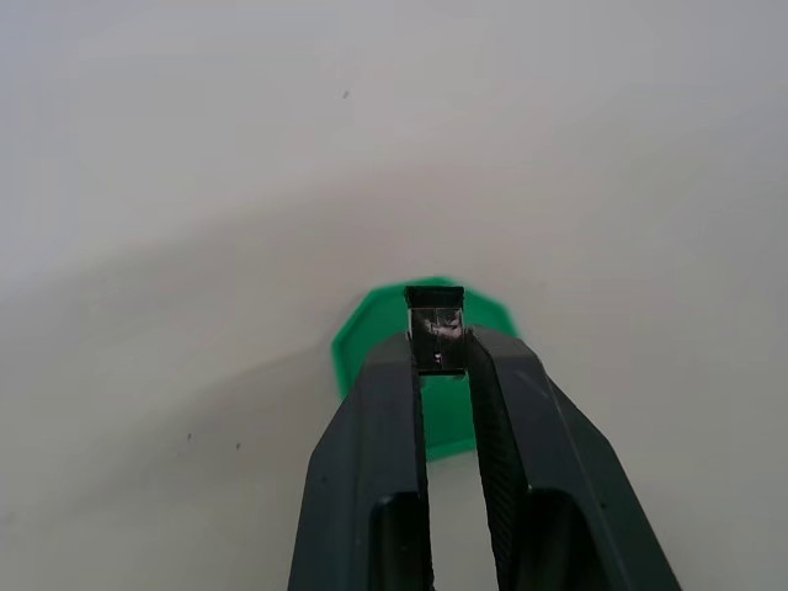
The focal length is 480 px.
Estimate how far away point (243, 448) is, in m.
0.107
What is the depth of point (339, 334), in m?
0.120
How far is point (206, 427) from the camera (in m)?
0.112
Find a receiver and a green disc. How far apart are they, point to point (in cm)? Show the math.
Receiver: pixel (436, 329), depth ≈ 9.9 cm
Green disc: pixel (357, 335), depth ≈ 12.0 cm
Offset across the image ≈ 1.8 cm
Depth offset = 12.0 - 9.9 = 2.1 cm
Straight-line distance = √(offset across the image² + depth offset²) = √(1.8² + 2.1²) = 2.8 cm
